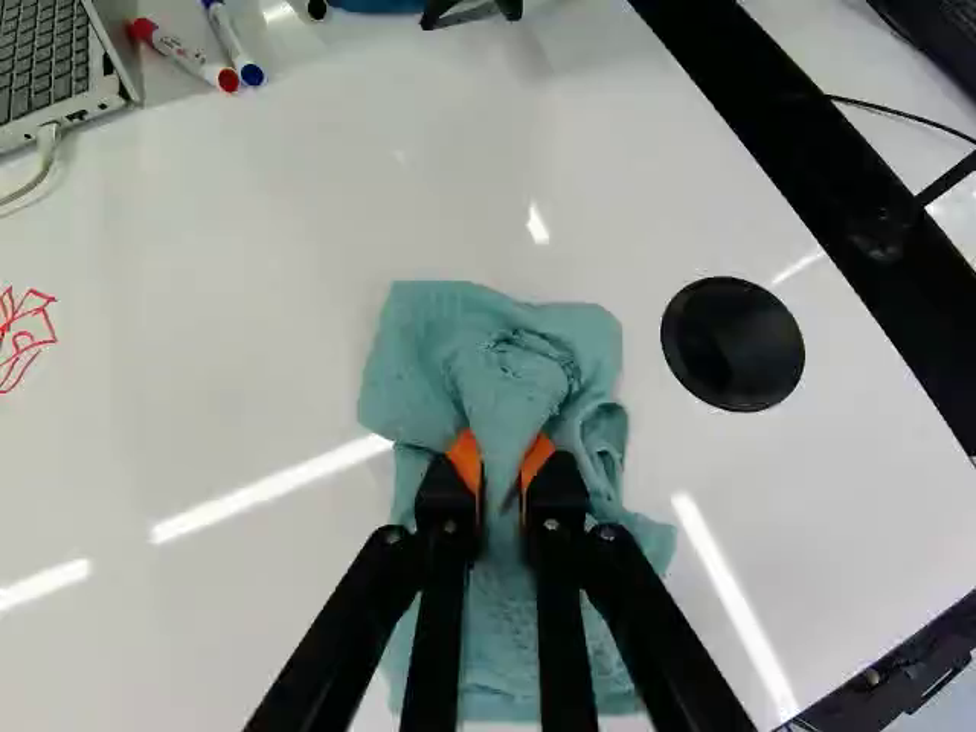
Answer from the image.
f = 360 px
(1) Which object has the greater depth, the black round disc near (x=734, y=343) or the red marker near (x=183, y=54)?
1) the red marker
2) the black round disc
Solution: 1)
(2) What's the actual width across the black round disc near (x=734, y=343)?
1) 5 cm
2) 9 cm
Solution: 2)
